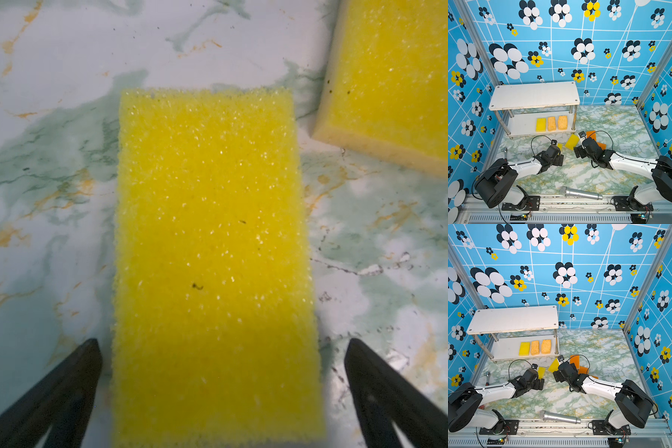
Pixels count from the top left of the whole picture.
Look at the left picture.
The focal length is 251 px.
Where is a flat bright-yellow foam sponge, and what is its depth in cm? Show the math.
Location: (212, 232)
Endpoints: (116, 270), (310, 266)
Apparent size = √((310 - 116)² + (270 - 266)²) = 194 px
Real size ≈ 6.7 cm
Depth = focal length × real size / apparent size = 251 × 6.7 / 194 = 8.7 cm
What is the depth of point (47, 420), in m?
0.070
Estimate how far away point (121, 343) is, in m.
0.082
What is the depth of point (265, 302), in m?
0.086
